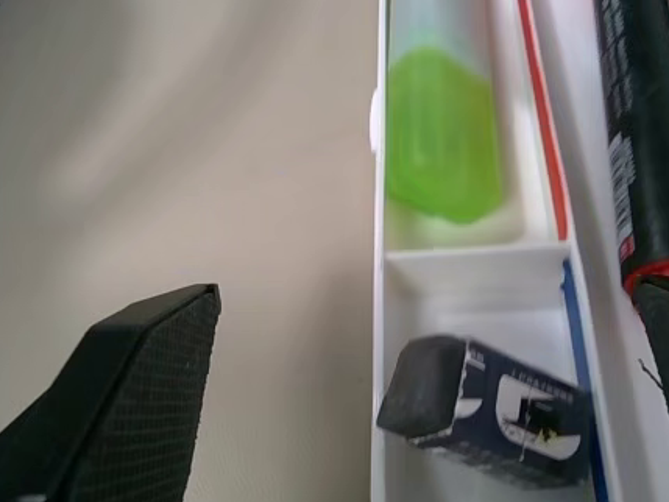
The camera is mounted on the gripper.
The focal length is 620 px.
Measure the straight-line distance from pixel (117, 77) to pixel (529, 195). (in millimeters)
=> About 131 millimeters, straight-line.
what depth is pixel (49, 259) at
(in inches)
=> Somewhere near 6.3 inches.
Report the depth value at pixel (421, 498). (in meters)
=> About 0.107 meters.
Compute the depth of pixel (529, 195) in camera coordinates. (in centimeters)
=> Its depth is about 13.5 centimeters.
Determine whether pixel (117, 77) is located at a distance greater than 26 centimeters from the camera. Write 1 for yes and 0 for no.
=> 0
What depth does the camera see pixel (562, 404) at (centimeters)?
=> Approximately 9.7 centimeters.
